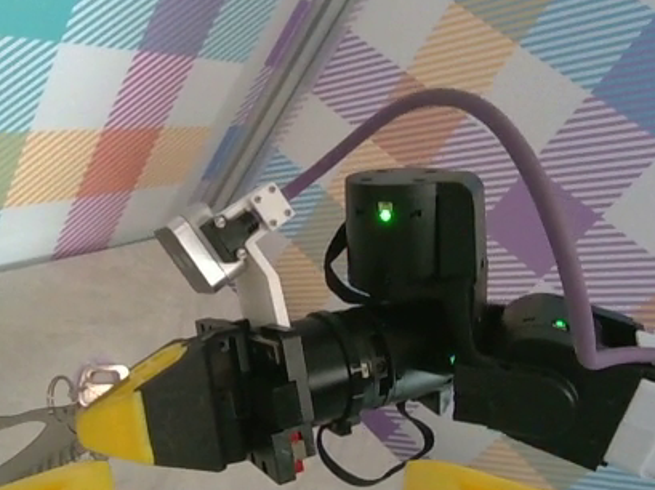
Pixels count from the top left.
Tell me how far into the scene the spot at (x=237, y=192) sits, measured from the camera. 862 millimeters
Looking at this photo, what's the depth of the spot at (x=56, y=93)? 530 millimeters
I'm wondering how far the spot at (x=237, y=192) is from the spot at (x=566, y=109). 417 millimeters
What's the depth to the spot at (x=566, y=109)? 672 millimeters
